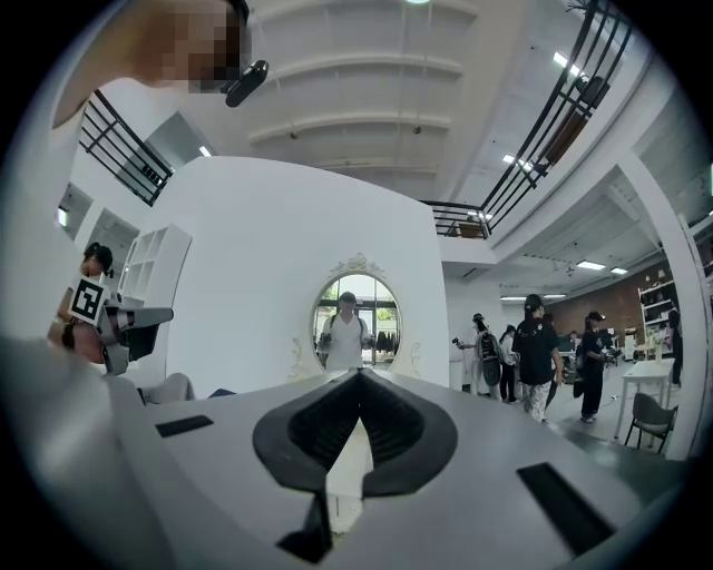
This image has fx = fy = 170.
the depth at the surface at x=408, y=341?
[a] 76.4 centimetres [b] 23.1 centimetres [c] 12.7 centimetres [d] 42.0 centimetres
[a]
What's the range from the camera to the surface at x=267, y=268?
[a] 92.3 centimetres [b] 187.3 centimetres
[a]
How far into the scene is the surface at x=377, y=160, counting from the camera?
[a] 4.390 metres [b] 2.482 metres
[a]
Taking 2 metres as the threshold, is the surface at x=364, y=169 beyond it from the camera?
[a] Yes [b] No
[a]
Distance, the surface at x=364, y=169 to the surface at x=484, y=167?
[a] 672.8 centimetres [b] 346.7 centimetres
[b]
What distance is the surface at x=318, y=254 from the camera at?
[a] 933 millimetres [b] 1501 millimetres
[a]
